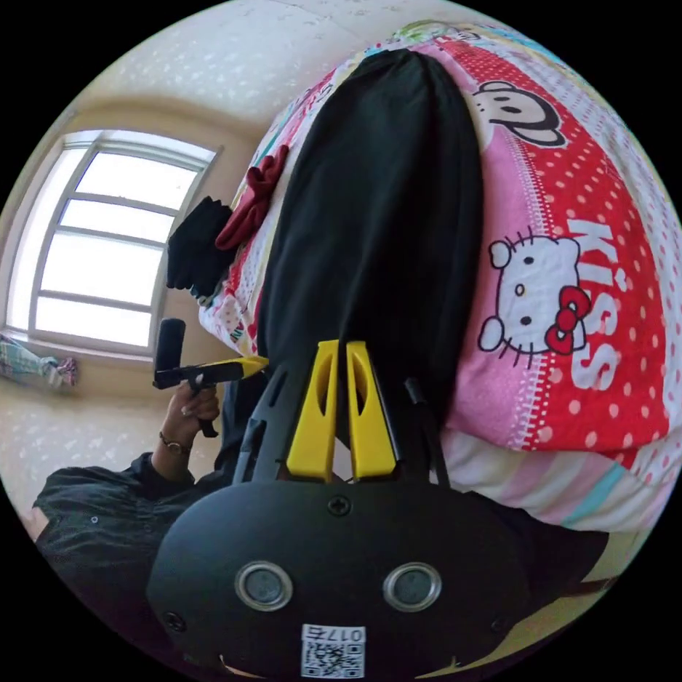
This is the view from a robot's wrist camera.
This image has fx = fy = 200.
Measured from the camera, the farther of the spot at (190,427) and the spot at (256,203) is the spot at (256,203).
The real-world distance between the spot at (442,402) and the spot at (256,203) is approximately 51.7 cm.
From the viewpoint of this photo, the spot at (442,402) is 11.4 cm away.
